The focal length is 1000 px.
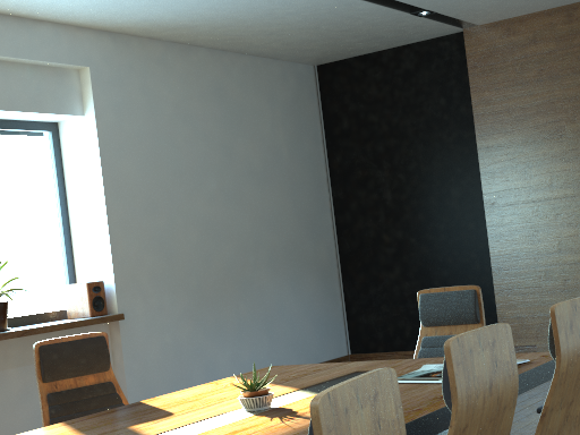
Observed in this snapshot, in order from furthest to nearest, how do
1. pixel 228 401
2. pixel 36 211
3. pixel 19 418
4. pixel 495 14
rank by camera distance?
pixel 495 14 → pixel 36 211 → pixel 19 418 → pixel 228 401

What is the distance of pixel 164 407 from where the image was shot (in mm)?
4473

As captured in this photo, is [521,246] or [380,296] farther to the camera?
[380,296]

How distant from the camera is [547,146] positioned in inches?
421

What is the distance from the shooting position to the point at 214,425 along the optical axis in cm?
380

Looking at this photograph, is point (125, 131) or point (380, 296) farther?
point (380, 296)

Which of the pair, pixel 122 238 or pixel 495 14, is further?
pixel 495 14

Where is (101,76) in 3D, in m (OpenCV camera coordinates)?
(-1.75, -1.32, 9.66)

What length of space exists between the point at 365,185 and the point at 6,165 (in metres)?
4.48

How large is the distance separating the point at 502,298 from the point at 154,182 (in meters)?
4.02

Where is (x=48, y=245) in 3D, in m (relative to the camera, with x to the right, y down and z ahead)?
(-2.22, 0.26, 9.59)

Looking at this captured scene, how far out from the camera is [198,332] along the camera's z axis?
1031cm

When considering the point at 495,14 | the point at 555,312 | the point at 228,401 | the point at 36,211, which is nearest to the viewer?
the point at 555,312

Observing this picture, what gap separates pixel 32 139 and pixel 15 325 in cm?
173

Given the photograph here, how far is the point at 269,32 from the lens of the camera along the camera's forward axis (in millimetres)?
10467

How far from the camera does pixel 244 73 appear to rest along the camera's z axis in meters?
11.4

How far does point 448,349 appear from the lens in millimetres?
2624

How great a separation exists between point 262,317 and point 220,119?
2212 millimetres

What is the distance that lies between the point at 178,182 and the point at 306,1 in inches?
90.6

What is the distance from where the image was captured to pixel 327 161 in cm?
1250

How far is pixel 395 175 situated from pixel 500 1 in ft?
8.72

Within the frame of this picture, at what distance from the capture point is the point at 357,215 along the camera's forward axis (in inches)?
483

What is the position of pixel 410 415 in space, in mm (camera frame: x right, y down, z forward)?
(414, 681, 3418)
